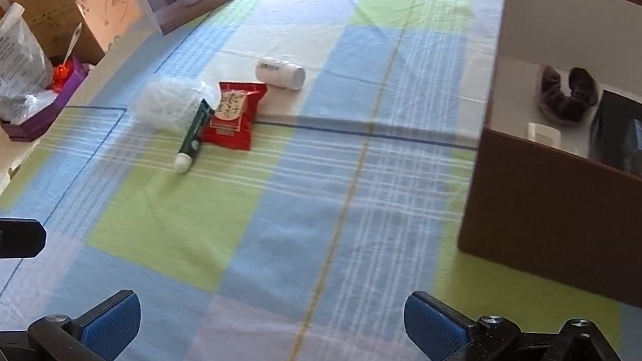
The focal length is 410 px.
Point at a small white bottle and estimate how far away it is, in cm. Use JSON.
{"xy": [280, 73], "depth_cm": 38.3}
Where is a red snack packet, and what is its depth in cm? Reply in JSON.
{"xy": [233, 115], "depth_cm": 36.5}
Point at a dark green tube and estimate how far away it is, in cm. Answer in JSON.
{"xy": [194, 137], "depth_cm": 37.4}
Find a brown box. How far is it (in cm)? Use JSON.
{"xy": [561, 224], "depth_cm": 18.0}
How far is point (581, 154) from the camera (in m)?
0.267
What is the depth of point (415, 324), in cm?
11.9
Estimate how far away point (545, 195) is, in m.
0.173
